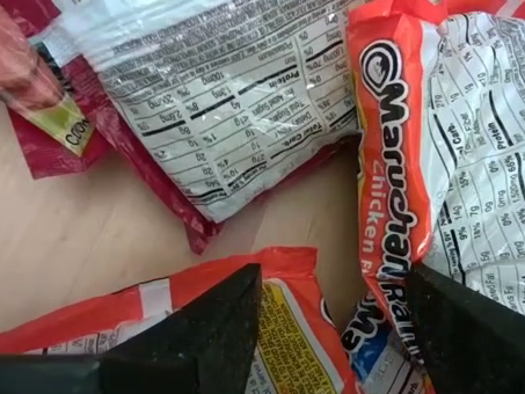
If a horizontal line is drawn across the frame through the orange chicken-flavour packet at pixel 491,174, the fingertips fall below it.
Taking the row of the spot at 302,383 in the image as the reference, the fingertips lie above it.
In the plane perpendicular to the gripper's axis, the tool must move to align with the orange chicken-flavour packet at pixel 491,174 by 4.7 centimetres right and 2.8 centimetres up.
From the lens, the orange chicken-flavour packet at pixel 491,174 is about 11.1 centimetres away.
